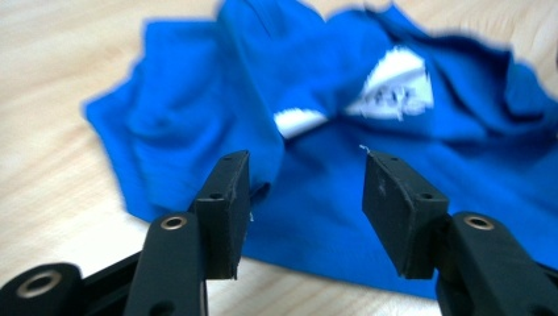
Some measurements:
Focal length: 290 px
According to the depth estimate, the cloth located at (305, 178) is 5.9 inches from the camera.
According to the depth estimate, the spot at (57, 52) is 8.3 inches from the camera.
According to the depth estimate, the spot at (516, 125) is 6.3 inches from the camera.
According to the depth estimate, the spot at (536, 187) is 5.9 inches from the camera.
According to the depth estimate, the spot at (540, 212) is 5.4 inches from the camera.
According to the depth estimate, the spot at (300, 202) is 5.8 inches from the camera.
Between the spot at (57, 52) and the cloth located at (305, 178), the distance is 8.3 inches.
